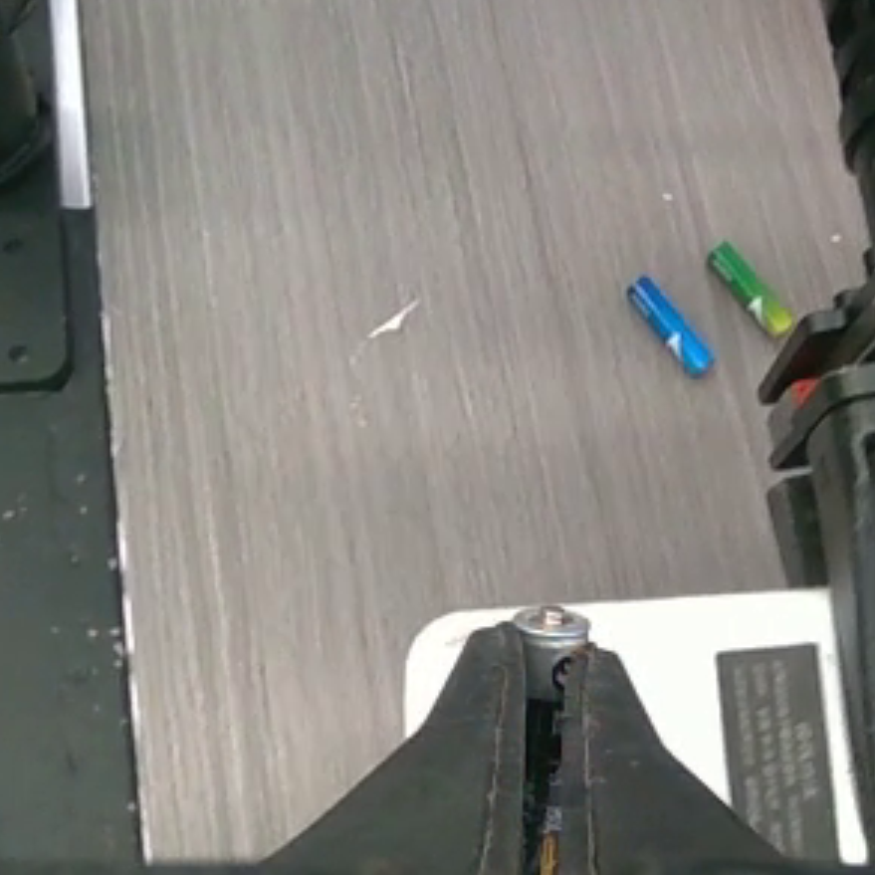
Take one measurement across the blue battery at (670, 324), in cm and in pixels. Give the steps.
Physical size ≈ 4.3 cm
Endpoints: (637, 284), (708, 372)
Apparent size = √((708 − 637)² + (372 − 284)²) = 113 px
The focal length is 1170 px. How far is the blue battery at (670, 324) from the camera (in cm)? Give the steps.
Distance = focal length × physical size / apparent size = 1170 × 4.3 / 113 = 44.5 cm
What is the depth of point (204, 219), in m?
0.420
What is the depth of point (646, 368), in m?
0.440
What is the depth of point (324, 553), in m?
0.392
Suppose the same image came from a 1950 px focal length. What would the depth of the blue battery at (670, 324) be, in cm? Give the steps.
Distance = focal length × physical size / apparent size = 1950 × 4.3 / 113 = 74.2 cm
